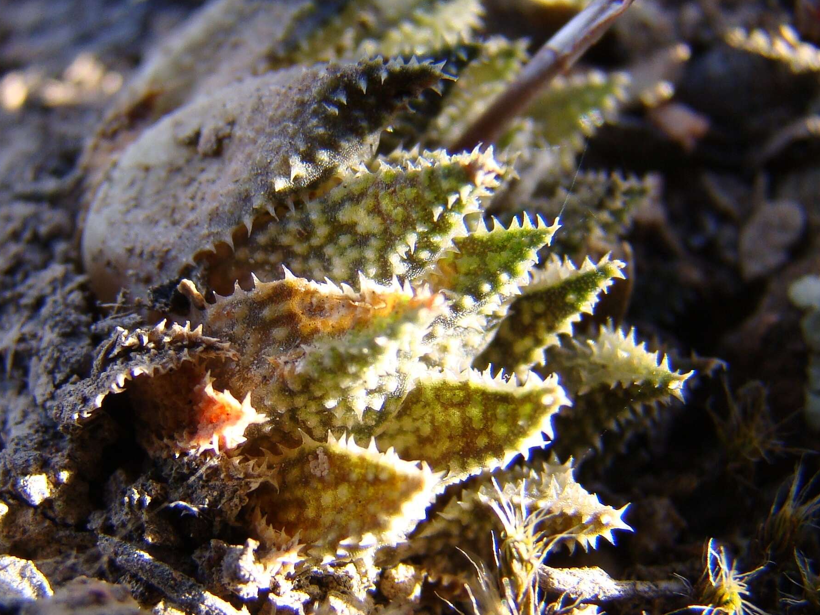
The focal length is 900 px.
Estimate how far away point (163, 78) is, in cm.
6.8
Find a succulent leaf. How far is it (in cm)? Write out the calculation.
Pixel: (235, 152)
Opposite edges: (83, 253), (429, 64)
Apparent size = sqrt((429 - 83)^2 + (253 - 64)^2) = 394 px
Real size ≈ 2.4 cm
Distance = focal length * real size / apparent size = 900 * 2.4 / 394 = 5.5 cm
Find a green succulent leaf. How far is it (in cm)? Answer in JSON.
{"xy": [266, 19], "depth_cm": 6.6}
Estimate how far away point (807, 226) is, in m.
0.071
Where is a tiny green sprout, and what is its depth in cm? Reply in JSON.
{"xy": [792, 518], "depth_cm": 5.5}
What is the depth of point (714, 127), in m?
0.080
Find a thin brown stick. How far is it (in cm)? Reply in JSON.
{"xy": [602, 586], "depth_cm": 5.2}
